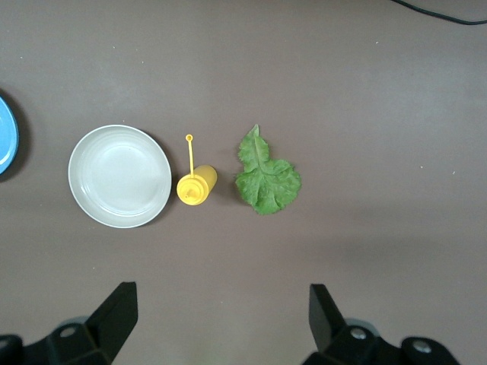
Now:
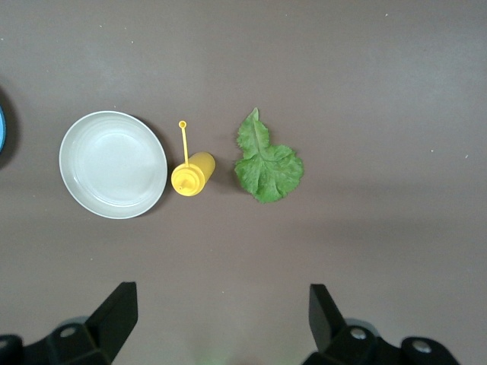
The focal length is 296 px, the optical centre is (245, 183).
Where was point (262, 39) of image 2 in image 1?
[263, 61]
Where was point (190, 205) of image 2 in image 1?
[192, 215]
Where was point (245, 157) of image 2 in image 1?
[245, 170]
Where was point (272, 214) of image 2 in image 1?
[270, 225]
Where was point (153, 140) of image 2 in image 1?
[159, 153]
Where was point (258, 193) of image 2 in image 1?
[257, 205]
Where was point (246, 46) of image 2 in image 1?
[248, 68]
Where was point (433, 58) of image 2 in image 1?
[420, 81]
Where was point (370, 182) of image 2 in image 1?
[364, 196]
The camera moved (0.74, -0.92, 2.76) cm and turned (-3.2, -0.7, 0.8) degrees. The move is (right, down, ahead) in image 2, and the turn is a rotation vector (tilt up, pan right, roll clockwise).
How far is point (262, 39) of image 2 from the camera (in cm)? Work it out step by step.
Match in image 1: (263, 61)
Lens distortion: small
Corrected for the turn = (263, 61) rotated by (3.2, 0.7, -0.8) degrees = (265, 41)
Parallax in x = 265 - 262 = 3 px, too small to triangulate
Depth by eye ≈ 50.0 cm
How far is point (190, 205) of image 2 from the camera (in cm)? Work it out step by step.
Match in image 1: (192, 215)
Lens distortion: small
Corrected for the turn = (192, 215) rotated by (3.2, 0.7, -0.8) degrees = (196, 199)
Parallax in x = 196 - 190 = 6 px, too small to triangulate
Depth by eye ≈ 57.2 cm
